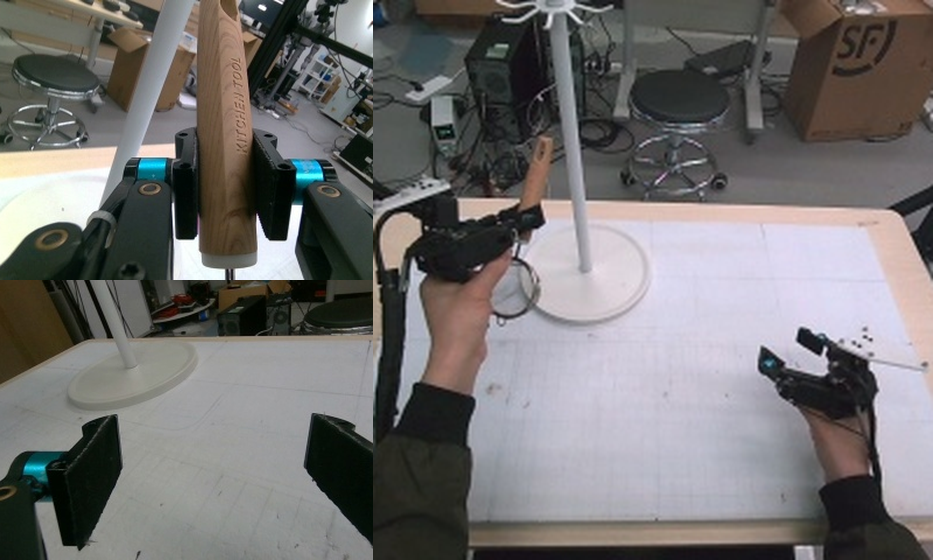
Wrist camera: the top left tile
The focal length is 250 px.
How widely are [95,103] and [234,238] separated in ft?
5.740

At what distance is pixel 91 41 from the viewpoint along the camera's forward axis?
182.5cm

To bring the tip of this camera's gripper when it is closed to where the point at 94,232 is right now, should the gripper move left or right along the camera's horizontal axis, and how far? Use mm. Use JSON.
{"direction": "left", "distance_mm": 37}

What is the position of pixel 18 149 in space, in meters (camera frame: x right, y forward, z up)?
(-0.777, 1.203, -0.045)

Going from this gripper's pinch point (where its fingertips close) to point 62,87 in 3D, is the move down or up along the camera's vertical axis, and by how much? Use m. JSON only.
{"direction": "up", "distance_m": 0.211}

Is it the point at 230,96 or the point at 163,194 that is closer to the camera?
the point at 163,194

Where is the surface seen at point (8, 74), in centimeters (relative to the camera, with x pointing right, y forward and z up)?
(-115.6, 169.9, 43.0)

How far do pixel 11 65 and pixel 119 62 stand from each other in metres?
0.733

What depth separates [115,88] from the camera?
1934 mm

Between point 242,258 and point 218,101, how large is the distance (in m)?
0.056

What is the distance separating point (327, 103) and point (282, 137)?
3.108 metres

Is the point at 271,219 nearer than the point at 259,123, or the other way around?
the point at 271,219

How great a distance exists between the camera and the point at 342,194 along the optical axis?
0.219 ft

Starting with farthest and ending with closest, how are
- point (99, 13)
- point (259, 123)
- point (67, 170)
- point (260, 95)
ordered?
point (260, 95) > point (259, 123) > point (99, 13) > point (67, 170)

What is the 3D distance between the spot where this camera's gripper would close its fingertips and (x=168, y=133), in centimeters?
186.5

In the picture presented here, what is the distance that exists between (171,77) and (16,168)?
1751mm

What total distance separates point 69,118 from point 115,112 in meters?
0.427

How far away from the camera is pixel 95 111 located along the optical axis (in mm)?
1722

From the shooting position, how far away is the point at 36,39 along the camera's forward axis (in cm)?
215.2

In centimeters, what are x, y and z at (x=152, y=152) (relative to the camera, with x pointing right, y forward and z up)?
(-6.7, 50.4, -2.4)

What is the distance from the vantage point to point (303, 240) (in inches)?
2.84

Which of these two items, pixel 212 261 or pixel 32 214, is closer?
pixel 212 261

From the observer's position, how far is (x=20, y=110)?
122.2 centimetres

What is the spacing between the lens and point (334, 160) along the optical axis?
311.5cm

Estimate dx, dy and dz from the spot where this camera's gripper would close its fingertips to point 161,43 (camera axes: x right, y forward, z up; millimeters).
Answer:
(-34, 80, 80)

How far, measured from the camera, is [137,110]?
218 millimetres

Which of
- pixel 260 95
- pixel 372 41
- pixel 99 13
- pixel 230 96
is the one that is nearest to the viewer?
pixel 230 96
